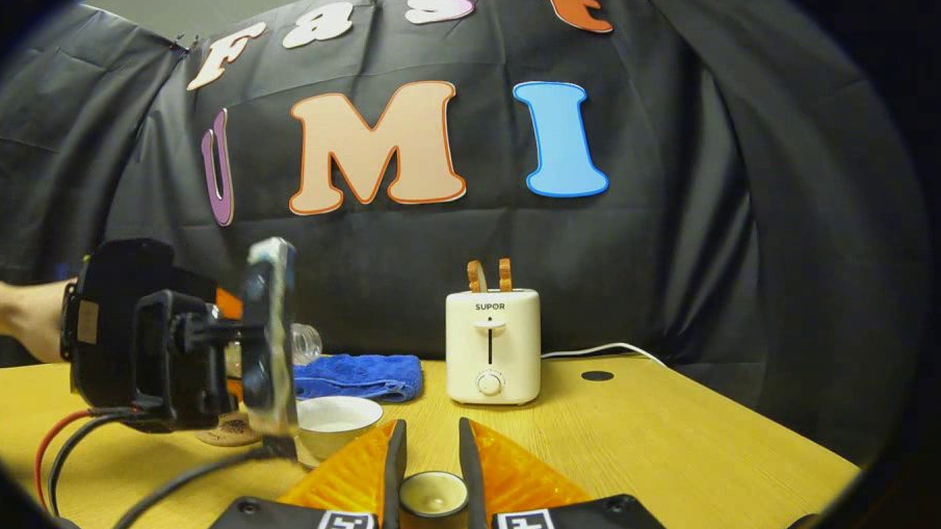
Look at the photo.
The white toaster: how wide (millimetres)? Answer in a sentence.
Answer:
That'd be about 123 mm.
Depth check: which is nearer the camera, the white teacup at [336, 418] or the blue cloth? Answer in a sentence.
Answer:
The closer one is the white teacup.
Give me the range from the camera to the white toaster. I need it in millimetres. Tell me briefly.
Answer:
Estimated at 403 mm.
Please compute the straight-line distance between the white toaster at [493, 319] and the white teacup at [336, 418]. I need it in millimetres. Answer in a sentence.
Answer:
I'd say 229 mm.
